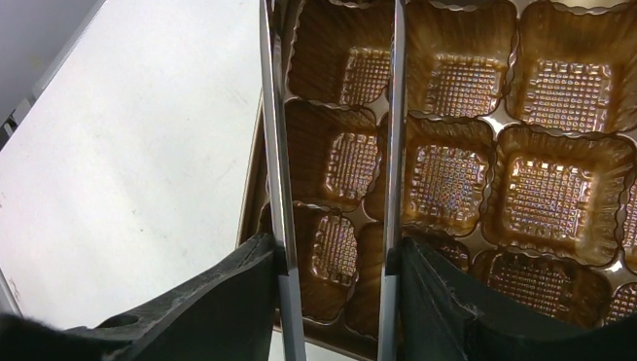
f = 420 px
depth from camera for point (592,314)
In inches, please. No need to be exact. 5 inches, roughly.
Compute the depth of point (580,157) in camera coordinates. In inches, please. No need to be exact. About 6 inches from the camera.
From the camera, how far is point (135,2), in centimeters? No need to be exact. 29 centimeters.
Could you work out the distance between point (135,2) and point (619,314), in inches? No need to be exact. I get 13 inches.
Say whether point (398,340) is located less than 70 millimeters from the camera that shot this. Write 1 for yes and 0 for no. 0
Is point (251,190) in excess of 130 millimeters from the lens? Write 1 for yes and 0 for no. 1
